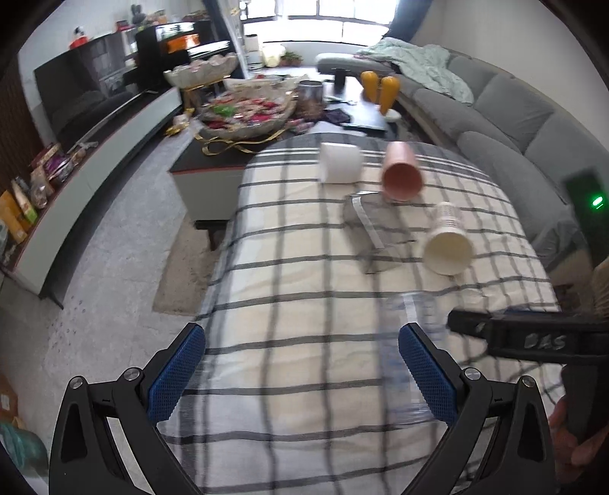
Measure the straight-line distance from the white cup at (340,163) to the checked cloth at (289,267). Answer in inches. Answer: roughly 7.0 inches
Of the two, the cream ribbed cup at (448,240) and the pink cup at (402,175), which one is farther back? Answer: the pink cup
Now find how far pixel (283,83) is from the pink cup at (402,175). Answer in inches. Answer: roughly 33.4 inches
